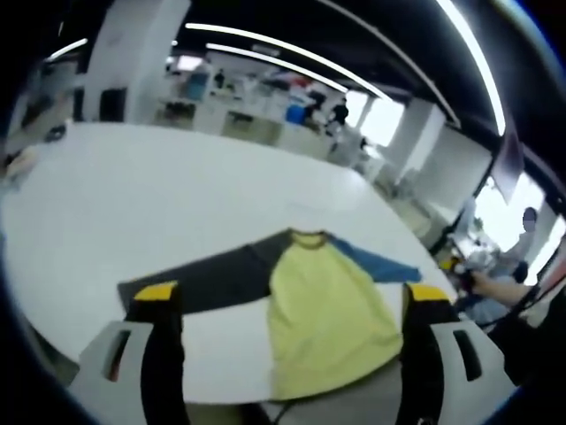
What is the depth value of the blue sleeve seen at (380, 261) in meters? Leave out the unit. 0.58
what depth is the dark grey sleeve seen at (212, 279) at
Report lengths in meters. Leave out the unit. 0.34
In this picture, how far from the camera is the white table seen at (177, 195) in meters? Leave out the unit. 0.49
